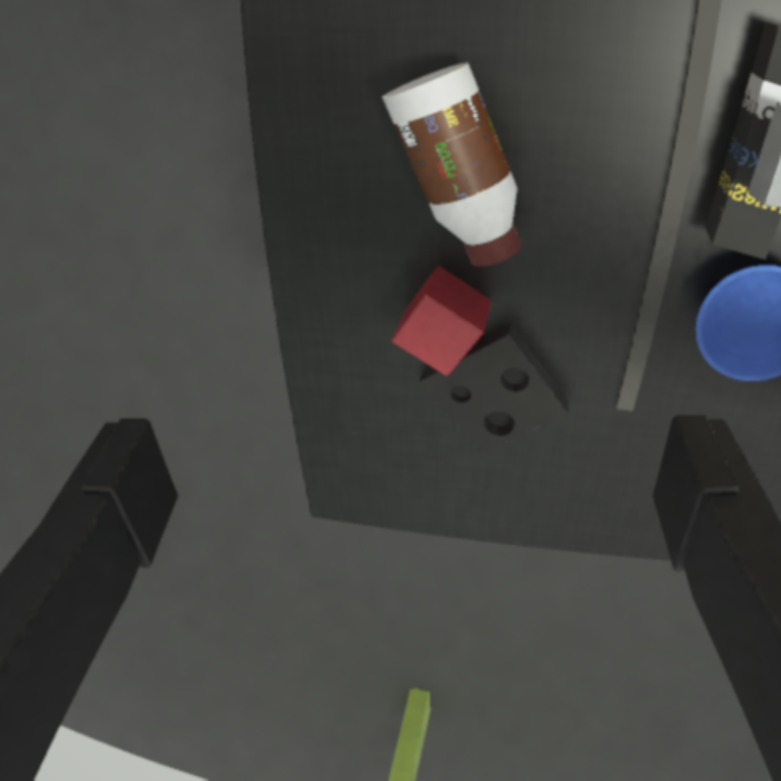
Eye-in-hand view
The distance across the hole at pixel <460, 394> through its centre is 1.5 cm.
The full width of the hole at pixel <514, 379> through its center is 1.9 cm.
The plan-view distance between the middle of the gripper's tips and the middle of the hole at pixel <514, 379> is 16.7 cm.
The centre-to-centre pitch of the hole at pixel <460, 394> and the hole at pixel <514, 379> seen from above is 3.9 cm.
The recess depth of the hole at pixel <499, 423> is 1.1 cm.
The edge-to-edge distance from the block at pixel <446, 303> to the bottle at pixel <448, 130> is 2.6 cm.
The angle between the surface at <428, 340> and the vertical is 90°.
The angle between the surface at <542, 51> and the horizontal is 0°.
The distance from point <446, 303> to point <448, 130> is 10.5 cm.
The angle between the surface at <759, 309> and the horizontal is 0°.
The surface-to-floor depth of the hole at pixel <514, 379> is 0.9 cm.
